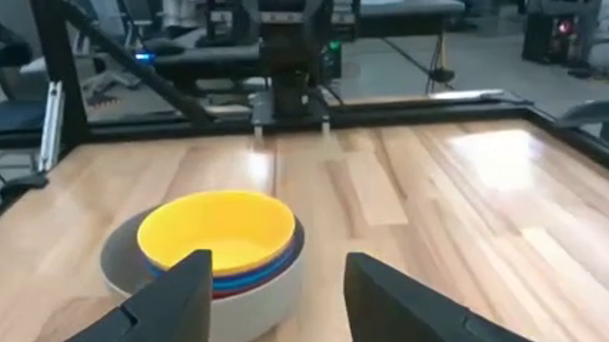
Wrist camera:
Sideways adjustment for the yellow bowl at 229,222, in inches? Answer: left by 0.9in
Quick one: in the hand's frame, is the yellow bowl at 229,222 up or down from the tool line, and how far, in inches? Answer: down by 4.3in
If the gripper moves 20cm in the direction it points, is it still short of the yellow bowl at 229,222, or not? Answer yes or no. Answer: yes
